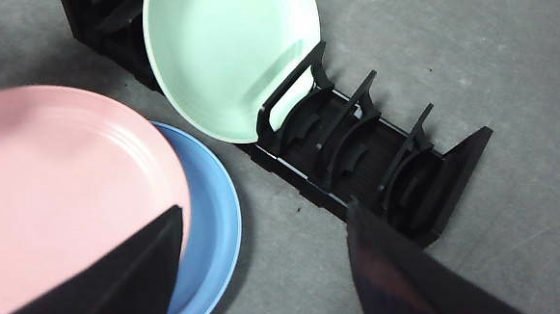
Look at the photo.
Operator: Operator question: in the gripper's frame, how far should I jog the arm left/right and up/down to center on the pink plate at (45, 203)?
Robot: left 6.2 in; down 4.0 in
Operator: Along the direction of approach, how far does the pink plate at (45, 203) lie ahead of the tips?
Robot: approximately 6.6 in
